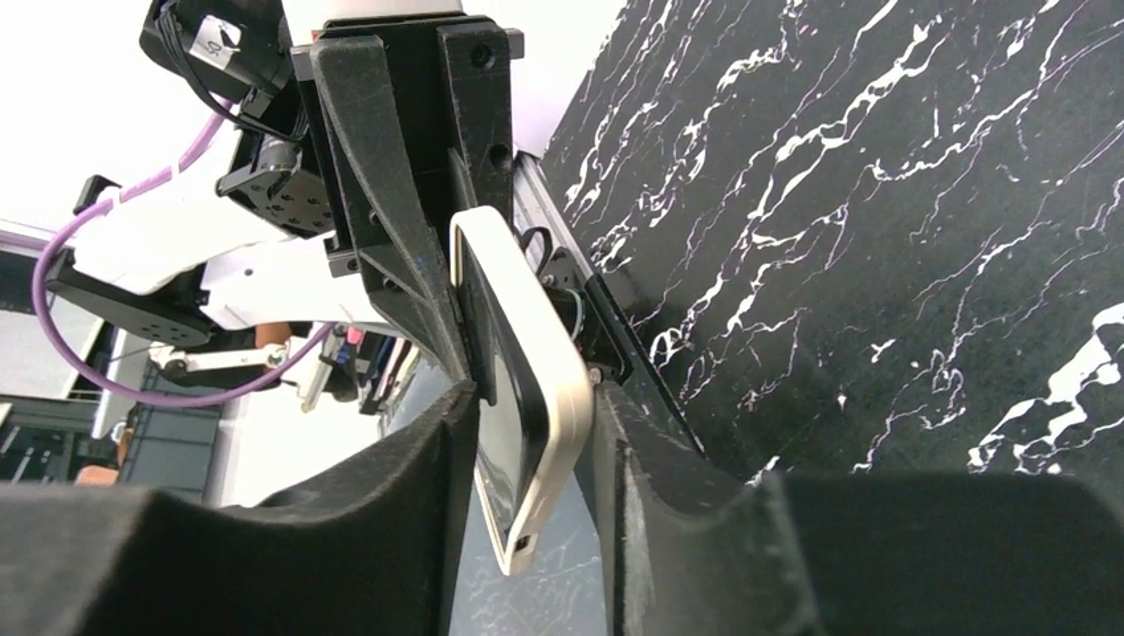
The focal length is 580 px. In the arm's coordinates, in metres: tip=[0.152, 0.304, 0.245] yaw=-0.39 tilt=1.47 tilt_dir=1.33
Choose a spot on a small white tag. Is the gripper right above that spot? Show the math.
Small white tag: pixel (212, 40)
Spot straight below the gripper: (532, 391)
Error right in the picture ≈ -0.078 m
Error up in the picture ≈ 0.157 m
Picture right, in the arm's axes = (cos(yaw), sin(yaw)) = (cos(-0.39), sin(-0.39)) = (0.925, -0.380)
Picture up, in the arm's axes = (-sin(yaw), cos(yaw)) = (0.380, 0.925)
Move = error right * picture right + error up * picture up = -0.078 * (0.925, -0.380) + 0.157 * (0.380, 0.925) = (-0.012, 0.175) m
New position = tip + move = (0.152, 0.304) + (-0.012, 0.175) = (0.140, 0.479) m
Length of the move = sqrt((-0.012)^2 + 0.175^2) = 0.175 m
Lined up (within 0.02 m)? 0.175 >= 0.02, so no
